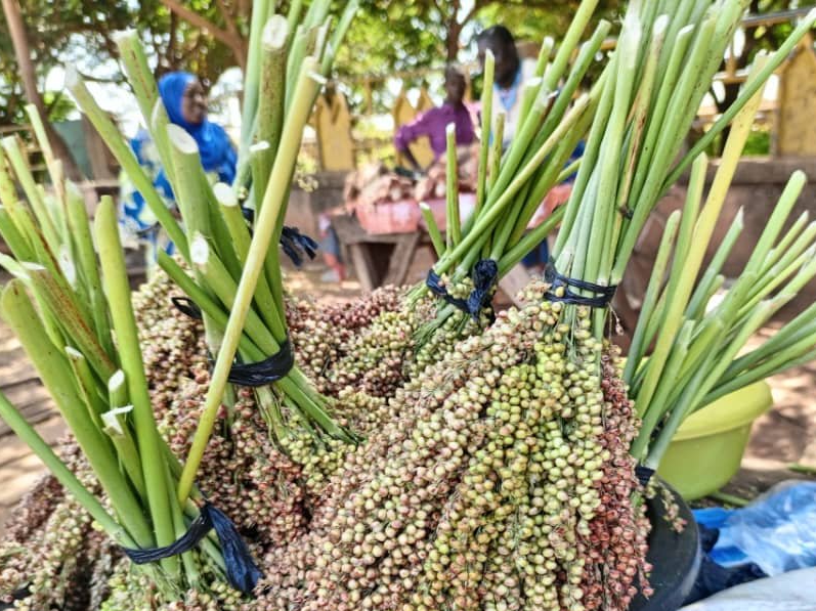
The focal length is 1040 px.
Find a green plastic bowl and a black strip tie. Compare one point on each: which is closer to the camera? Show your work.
Green plastic bowl: pixel (714, 441), depth ~ 126.5 cm
Black strip tie: pixel (192, 538), depth ~ 67.5 cm
Comparison: 67.5 < 126.5
Closer: black strip tie
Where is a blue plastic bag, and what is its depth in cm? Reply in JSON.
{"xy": [808, 526], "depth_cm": 115.4}
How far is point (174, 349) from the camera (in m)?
0.75
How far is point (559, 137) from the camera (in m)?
0.71
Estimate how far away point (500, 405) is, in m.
0.64
